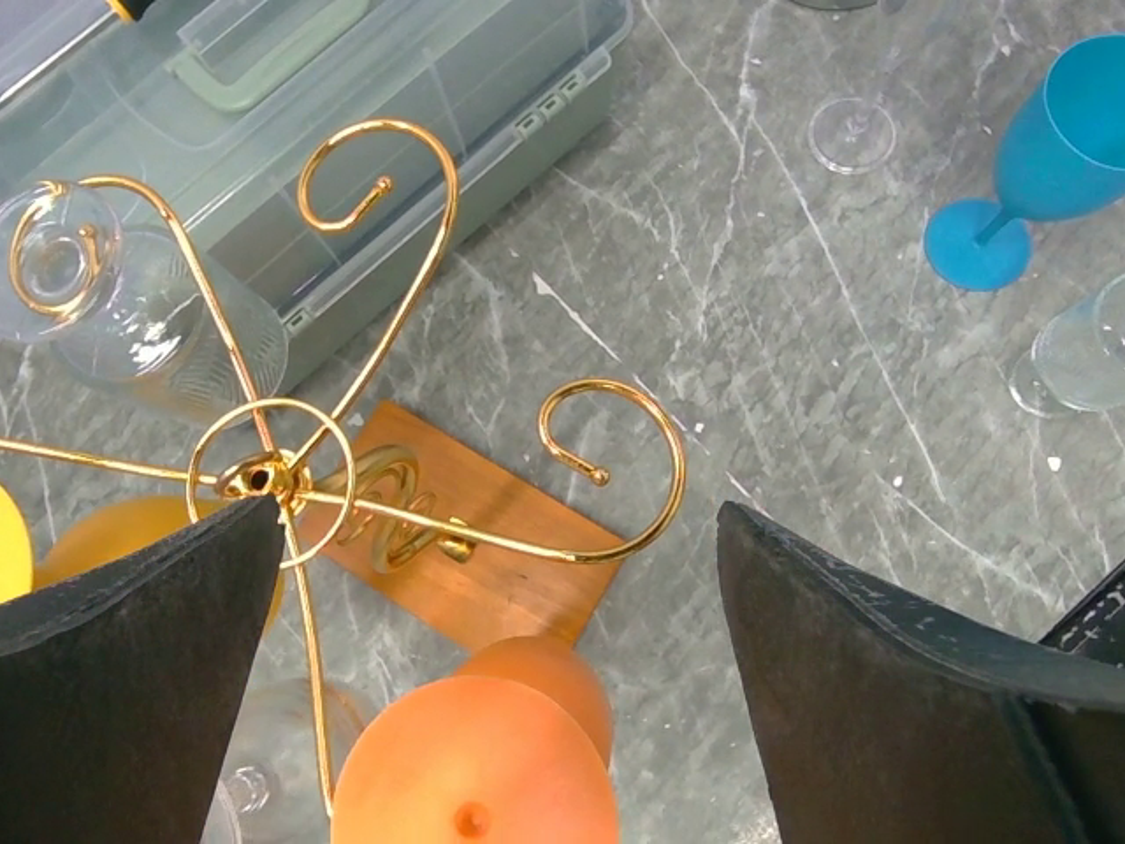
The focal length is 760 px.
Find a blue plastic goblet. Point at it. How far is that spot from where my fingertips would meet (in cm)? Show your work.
Where the fingertips would meet: at (494, 516), depth ≈ 14.9 cm
Blue plastic goblet: at (1110, 118), depth ≈ 44.6 cm
Forward = object depth − fingertip depth = 44.6 − 14.9 = 29.7 cm
Right of the fingertips ≈ 35.4 cm
Down from the fingertips ≈ -20.1 cm
Total distance = √(forward² + right² + down²) = √(29.7² + 35.4² + (-20.1)²) = 50.4 cm
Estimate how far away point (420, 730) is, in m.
0.201
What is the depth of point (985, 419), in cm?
53.5
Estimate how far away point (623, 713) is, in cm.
51.7
